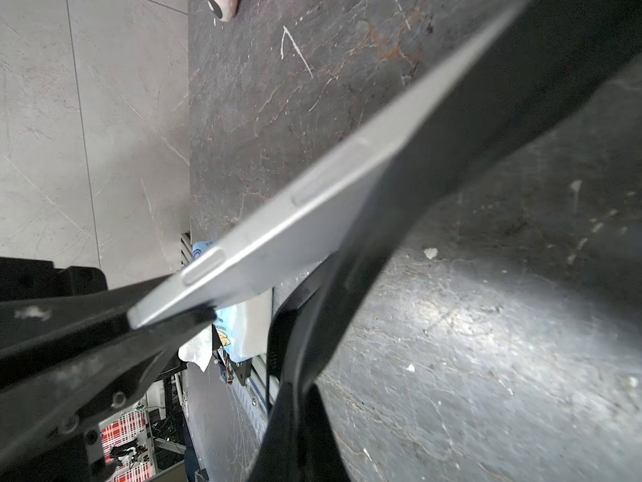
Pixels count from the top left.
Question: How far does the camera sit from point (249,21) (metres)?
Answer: 0.296

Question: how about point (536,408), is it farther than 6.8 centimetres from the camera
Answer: yep

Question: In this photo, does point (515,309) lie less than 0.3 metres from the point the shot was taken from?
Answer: yep

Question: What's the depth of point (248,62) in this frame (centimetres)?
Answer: 30.7

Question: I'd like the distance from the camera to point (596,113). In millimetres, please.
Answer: 106

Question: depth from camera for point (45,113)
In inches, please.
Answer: 17.5

